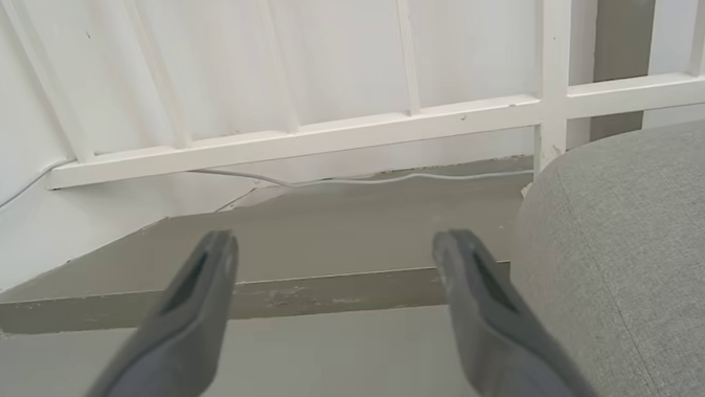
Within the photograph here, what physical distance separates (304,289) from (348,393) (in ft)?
0.606

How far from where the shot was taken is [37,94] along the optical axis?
85.2 cm

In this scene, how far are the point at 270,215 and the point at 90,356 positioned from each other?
1.311 ft

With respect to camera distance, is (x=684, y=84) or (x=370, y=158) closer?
(x=684, y=84)

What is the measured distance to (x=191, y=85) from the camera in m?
1.020

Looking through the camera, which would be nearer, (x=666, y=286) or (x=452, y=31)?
(x=666, y=286)

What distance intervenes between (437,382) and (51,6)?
2.768 ft

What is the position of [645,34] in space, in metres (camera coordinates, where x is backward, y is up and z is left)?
(-0.902, 0.282, -0.504)

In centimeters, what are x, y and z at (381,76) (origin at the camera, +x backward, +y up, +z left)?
(-102.2, 24.0, -5.9)

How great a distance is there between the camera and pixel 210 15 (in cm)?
97.1

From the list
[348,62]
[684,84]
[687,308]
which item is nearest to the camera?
[687,308]

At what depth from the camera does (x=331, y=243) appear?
87.1 centimetres

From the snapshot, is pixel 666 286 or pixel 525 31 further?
pixel 525 31

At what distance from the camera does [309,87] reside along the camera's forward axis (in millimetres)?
1045

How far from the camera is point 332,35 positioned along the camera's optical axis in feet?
3.252

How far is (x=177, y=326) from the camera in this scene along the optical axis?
8.2 centimetres

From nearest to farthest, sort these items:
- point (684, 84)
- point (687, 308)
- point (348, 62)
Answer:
1. point (687, 308)
2. point (684, 84)
3. point (348, 62)

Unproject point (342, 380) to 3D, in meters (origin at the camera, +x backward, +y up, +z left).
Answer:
(-0.703, -0.249, 0.012)

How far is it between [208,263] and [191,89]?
0.999 meters

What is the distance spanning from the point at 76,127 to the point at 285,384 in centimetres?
56.5

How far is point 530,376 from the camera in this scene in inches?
2.92

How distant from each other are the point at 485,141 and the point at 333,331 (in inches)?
19.31

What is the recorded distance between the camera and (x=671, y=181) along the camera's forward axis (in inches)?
15.36
